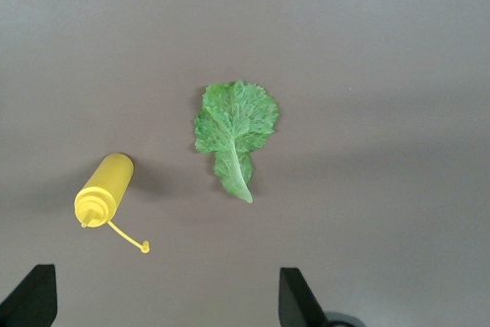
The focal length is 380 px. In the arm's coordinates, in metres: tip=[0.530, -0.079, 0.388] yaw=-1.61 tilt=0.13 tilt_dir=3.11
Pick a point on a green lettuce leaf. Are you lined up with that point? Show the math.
Green lettuce leaf: pixel (238, 115)
Going straight down, the gripper lands at: (185, 112)
Offset right in the picture ≈ 0.073 m
Offset up in the picture ≈ -0.002 m
Picture right, in the arm's axes = (cos(yaw), sin(yaw)) = (cos(-1.61), sin(-1.61)) = (-0.039, -0.999)
Picture up, in the arm's axes = (-sin(yaw), cos(yaw)) = (0.999, -0.039)
Move = offset right * picture right + offset up * picture up = 0.073 * (-0.039, -0.999) + (-0.002) * (0.999, -0.039) = (-0.005, -0.073) m
Target = tip + move = (0.530, -0.079) + (-0.005, -0.073) = (0.525, -0.152) m
Length of the move = sqrt((-0.005)^2 + (-0.073)^2) = 0.073 m
Lined up (within 0.02 m)? 0.073 >= 0.02, so no
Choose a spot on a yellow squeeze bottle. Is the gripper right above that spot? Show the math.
Yellow squeeze bottle: pixel (96, 204)
Going straight down, the gripper lands at: (185, 112)
Offset right in the picture ≈ -0.096 m
Offset up in the picture ≈ -0.074 m
Picture right, in the arm's axes = (cos(yaw), sin(yaw)) = (cos(-1.61), sin(-1.61)) = (-0.039, -0.999)
Picture up, in the arm's axes = (-sin(yaw), cos(yaw)) = (0.999, -0.039)
Move = offset right * picture right + offset up * picture up = -0.096 * (-0.039, -0.999) + (-0.074) * (0.999, -0.039) = (-0.070, 0.099) m
Target = tip + move = (0.530, -0.079) + (-0.070, 0.099) = (0.460, 0.020) m
Length of the move = sqrt((-0.070)^2 + 0.099^2) = 0.121 m
Lined up (within 0.02 m)? 0.121 >= 0.02, so no
